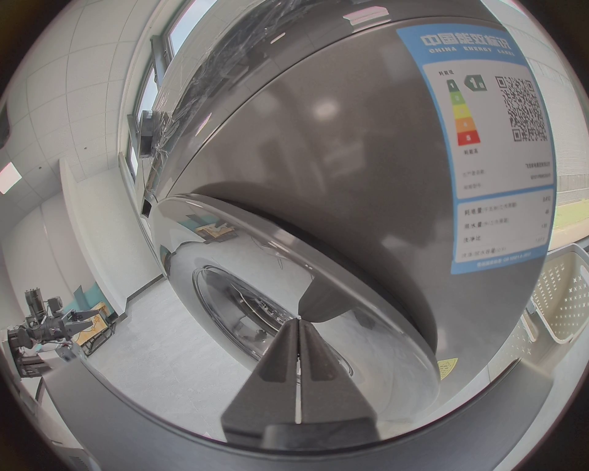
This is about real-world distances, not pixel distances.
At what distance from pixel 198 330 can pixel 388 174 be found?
1.40m

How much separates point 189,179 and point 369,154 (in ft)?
0.45

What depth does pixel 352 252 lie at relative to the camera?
3.04 inches

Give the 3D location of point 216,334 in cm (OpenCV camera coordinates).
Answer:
(-18.5, 23.2, 31.6)

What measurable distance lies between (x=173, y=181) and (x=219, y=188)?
0.08 metres

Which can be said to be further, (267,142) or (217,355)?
(217,355)

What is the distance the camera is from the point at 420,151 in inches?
1.70

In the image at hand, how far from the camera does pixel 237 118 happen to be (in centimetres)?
7.1

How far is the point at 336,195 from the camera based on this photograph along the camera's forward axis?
0.07 meters

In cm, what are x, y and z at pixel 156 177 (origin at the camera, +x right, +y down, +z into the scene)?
(-16.5, -7.0, 14.6)

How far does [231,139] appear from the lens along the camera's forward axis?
80 mm

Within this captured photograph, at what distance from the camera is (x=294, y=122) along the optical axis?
0.06m

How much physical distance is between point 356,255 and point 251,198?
0.07 m

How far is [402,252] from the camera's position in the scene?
6.5 centimetres

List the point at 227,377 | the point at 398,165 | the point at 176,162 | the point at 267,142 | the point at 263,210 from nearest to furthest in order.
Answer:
the point at 398,165
the point at 267,142
the point at 263,210
the point at 176,162
the point at 227,377

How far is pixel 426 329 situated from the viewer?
7.1 centimetres

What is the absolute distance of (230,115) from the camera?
0.235 feet

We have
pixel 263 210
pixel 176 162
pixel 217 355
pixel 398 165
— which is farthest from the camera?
pixel 217 355

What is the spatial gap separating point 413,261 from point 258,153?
0.09 meters

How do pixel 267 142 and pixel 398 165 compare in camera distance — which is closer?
pixel 398 165

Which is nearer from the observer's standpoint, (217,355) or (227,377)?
(227,377)

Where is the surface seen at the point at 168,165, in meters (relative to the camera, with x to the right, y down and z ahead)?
(-0.122, -0.068, 0.122)

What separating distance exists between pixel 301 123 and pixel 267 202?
0.04 m
